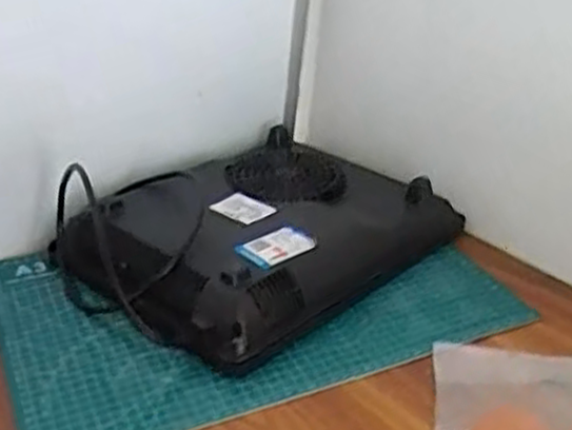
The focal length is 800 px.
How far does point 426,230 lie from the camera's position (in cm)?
84.7

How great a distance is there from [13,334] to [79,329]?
54 millimetres

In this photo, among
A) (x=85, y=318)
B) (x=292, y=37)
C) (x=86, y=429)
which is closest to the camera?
(x=86, y=429)

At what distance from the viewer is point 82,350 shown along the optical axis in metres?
0.69

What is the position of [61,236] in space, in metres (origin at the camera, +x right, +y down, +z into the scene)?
(-0.219, 0.021, 0.799)

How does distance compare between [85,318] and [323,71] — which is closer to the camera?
[85,318]

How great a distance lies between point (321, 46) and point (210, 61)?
0.455 feet

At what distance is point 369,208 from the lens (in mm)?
837

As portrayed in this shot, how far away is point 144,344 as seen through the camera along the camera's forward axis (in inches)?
27.14

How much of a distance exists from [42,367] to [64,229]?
17.1 cm

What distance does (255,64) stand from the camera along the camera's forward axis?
95.5cm

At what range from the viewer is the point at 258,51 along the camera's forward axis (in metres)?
0.95

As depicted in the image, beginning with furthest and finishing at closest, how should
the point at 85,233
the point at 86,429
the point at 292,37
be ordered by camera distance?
the point at 292,37 > the point at 85,233 > the point at 86,429

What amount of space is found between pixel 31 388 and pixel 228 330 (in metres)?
0.16

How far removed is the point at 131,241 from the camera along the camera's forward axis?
742 mm

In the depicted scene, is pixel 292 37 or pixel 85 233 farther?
pixel 292 37

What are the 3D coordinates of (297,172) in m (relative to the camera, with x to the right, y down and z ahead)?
(0.013, -0.047, 0.875)

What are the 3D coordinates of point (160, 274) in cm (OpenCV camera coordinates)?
(-10.7, 5.1, 69.4)

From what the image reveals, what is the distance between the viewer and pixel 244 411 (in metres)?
0.62

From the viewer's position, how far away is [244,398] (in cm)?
63.1

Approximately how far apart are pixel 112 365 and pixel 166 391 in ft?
0.20

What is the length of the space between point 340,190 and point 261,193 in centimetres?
8.3

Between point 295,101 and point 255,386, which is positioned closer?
point 255,386
